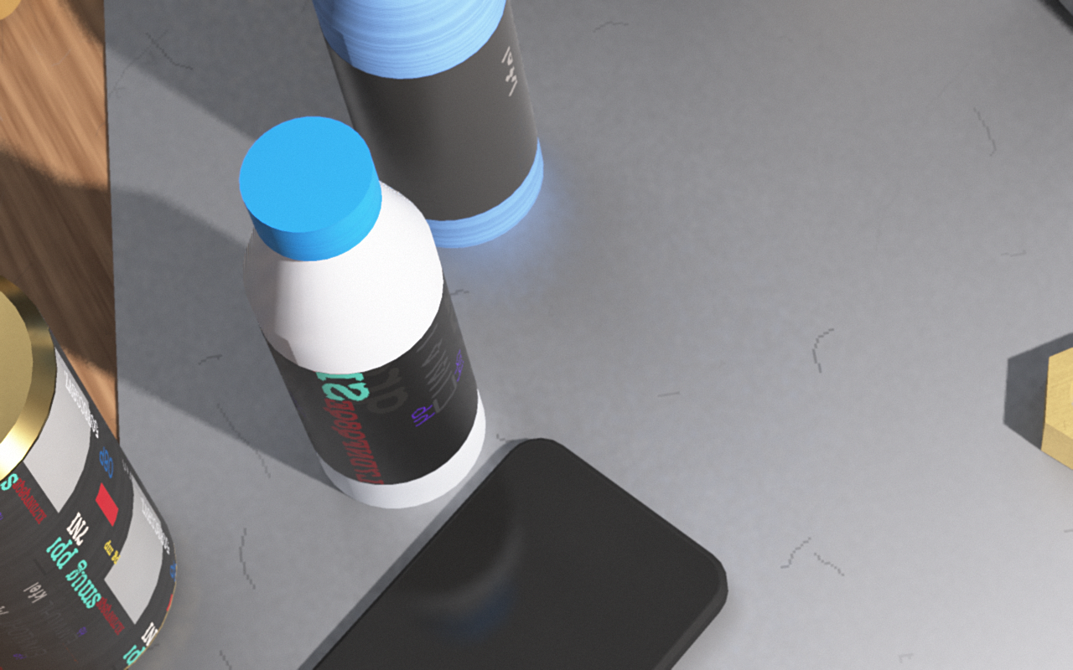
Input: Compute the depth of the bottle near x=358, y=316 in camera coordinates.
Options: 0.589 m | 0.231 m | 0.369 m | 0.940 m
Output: 0.589 m
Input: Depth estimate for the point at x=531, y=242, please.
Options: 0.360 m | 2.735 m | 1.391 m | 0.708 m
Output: 0.708 m
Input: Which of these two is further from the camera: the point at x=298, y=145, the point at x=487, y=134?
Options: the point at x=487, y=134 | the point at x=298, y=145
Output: the point at x=487, y=134
